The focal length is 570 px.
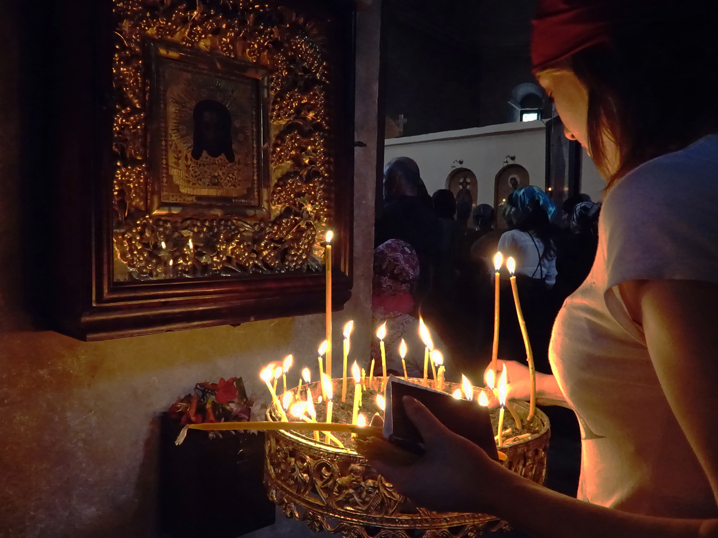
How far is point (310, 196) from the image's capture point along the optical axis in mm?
1840

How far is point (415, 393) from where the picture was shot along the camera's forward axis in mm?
899

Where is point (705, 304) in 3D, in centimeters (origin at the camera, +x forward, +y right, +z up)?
(64, 38, -4)

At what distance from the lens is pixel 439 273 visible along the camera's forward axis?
14.0 ft

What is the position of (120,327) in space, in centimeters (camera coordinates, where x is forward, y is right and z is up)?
(141, -59, -14)

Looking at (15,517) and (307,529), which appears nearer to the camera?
(15,517)

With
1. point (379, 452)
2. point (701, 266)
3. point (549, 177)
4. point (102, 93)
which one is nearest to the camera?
point (701, 266)

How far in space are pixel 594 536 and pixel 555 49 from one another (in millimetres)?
712

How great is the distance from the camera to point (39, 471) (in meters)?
1.43

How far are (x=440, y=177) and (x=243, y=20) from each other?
11.5m

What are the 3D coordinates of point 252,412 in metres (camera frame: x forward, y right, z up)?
(1.96, -0.37, -0.49)

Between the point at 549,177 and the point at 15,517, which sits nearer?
the point at 15,517

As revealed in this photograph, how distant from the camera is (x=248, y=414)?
1.80 meters

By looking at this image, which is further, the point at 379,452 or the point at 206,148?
the point at 206,148

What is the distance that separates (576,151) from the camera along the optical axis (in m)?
10.6

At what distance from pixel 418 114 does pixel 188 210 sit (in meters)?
15.3

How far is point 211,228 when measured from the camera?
159 centimetres

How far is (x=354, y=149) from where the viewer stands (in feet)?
6.91

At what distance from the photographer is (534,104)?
17.3 m

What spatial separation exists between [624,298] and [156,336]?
1.32 metres

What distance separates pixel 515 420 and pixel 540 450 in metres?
0.14

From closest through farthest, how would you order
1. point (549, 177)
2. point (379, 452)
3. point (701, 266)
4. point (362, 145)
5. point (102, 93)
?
point (701, 266) < point (379, 452) < point (102, 93) < point (362, 145) < point (549, 177)

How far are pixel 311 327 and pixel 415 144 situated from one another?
11611 mm
